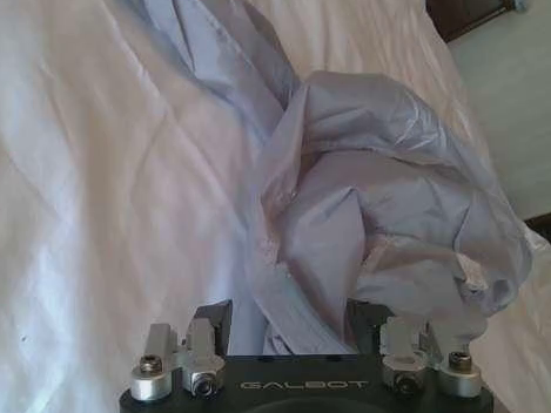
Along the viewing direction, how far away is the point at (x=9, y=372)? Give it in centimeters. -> 16.3 cm
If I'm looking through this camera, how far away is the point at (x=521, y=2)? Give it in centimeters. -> 260.2 cm
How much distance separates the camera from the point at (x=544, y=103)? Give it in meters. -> 3.237 m
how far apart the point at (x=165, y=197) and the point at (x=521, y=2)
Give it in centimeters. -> 298.1 cm
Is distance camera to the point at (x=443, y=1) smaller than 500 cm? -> yes
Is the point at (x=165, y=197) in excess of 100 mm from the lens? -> yes
